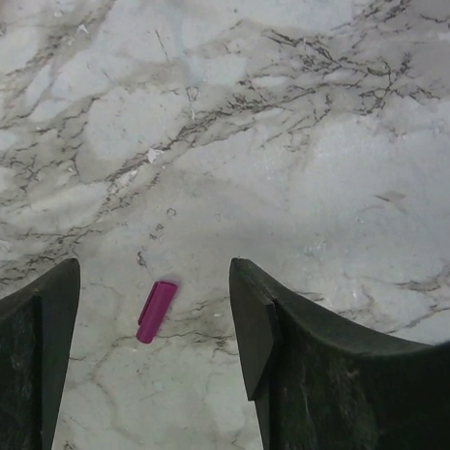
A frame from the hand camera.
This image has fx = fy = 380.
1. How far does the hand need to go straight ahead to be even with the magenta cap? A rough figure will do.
About 3 cm
